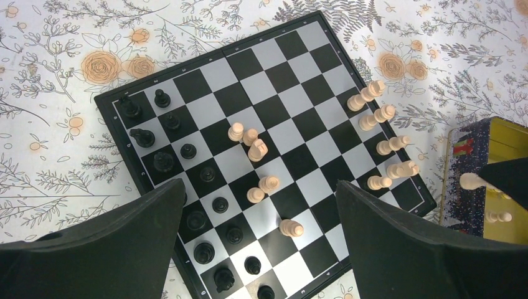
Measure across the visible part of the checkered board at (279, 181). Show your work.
Real size ≈ 27.6 cm
Edges: (214, 51), (329, 281)
Size in the image = sqrt((329 - 214)^2 + (281 - 51)^2) = 257 px
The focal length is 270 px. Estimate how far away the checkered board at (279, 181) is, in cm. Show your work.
Distance from the camera = focal length * real size / size in the image = 270 * 27.6 / 257 = 29.0 cm
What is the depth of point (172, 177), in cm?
26.3
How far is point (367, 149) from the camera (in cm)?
31.0
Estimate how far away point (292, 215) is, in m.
0.279
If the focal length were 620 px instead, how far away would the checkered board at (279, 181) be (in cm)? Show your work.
Distance from the camera = focal length * real size / size in the image = 620 * 27.6 / 257 = 66.6 cm
